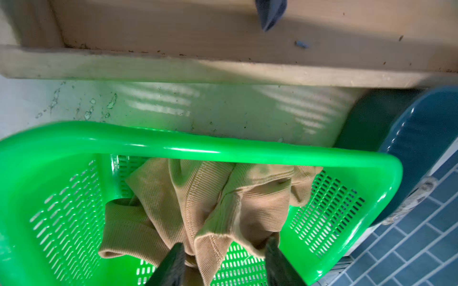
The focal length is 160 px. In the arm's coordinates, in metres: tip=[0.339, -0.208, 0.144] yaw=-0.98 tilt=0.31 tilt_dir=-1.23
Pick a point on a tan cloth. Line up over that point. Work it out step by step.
Tan cloth: at (209, 205)
Where the gripper would land: (206, 185)
Error right in the picture ~ 0.001 m
Error up in the picture ~ -0.015 m
Picture right, in the arm's axes = (cos(yaw), sin(yaw)) = (cos(-0.98), sin(-0.98)) = (0.557, -0.830)
Picture up, in the arm's axes = (-sin(yaw), cos(yaw)) = (0.830, 0.557)
Move = error right * picture right + error up * picture up = 0.001 * (0.557, -0.830) + (-0.015) * (0.830, 0.557) = (-0.012, -0.009) m
Goal = tip + move = (0.339, -0.208) + (-0.012, -0.009) = (0.327, -0.217) m
Length of the move = sqrt((-0.012)**2 + (-0.009)**2) = 0.015 m
Lined up before moving (within 0.02 m)? 0.015 < 0.02, so yes
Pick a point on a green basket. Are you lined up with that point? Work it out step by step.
Green basket: at (45, 201)
Where the gripper would land: (206, 185)
Error right in the picture ~ -0.111 m
Error up in the picture ~ 0.008 m (measured parallel to the ground, though from here the point appears below the landing spot)
Picture right, in the arm's axes = (cos(yaw), sin(yaw)) = (cos(-0.98), sin(-0.98)) = (0.557, -0.830)
Picture up, in the arm's axes = (-sin(yaw), cos(yaw)) = (0.830, 0.557)
Move = error right * picture right + error up * picture up = -0.111 * (0.557, -0.830) + 0.008 * (0.830, 0.557) = (-0.055, 0.097) m
Goal = tip + move = (0.339, -0.208) + (-0.055, 0.097) = (0.284, -0.111) m
Length of the move = sqrt((-0.055)**2 + 0.097**2) = 0.112 m
Lined up (within 0.02 m)? 0.112 >= 0.02, so no
